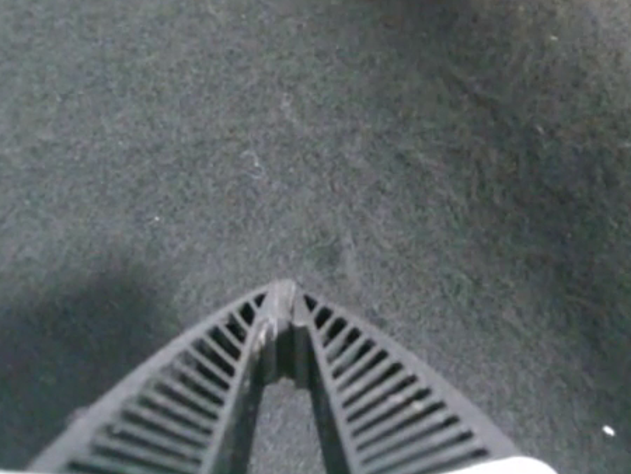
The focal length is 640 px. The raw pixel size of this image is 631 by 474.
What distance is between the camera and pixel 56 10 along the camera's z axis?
19.6 centimetres

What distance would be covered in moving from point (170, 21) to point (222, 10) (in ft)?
0.055

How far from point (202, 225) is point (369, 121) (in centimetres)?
6.0

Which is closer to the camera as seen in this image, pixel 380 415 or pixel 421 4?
pixel 380 415

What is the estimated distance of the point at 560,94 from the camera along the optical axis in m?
0.202

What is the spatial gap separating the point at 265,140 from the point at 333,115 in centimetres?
2.3

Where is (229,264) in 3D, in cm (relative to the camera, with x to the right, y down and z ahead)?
(-2.3, 0.7, 17.4)

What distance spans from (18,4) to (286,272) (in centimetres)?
11.7

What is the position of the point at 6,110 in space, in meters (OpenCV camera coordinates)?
(-0.088, -0.036, 0.184)

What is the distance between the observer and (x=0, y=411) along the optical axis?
15.8cm

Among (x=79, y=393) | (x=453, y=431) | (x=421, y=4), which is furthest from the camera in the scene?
(x=421, y=4)

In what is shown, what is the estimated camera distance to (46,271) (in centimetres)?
17.0

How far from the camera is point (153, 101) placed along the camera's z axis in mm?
189

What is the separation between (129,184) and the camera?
180 millimetres

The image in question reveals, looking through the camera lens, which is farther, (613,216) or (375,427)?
(613,216)

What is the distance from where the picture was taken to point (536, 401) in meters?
0.169

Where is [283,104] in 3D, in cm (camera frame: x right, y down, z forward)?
(-1.0, -4.0, 19.3)

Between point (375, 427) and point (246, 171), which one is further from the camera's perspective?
point (246, 171)

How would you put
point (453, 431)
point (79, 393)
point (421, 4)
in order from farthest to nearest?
1. point (421, 4)
2. point (79, 393)
3. point (453, 431)

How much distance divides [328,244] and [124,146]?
0.213 feet

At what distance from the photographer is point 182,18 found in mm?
200

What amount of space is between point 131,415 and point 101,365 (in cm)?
7.8

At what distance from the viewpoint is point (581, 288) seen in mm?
180
